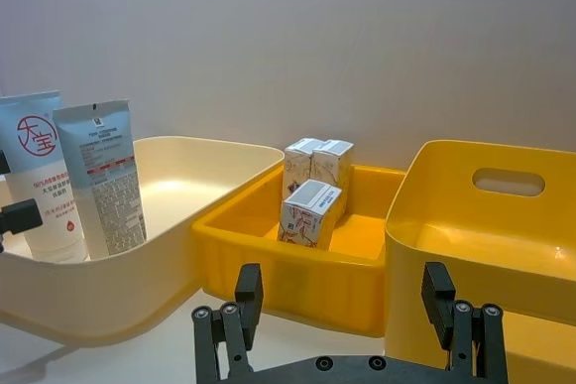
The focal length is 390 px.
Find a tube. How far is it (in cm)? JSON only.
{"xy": [95, 137], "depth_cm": 32.2}
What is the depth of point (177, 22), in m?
0.555
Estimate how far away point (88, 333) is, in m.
0.305
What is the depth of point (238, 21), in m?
0.523
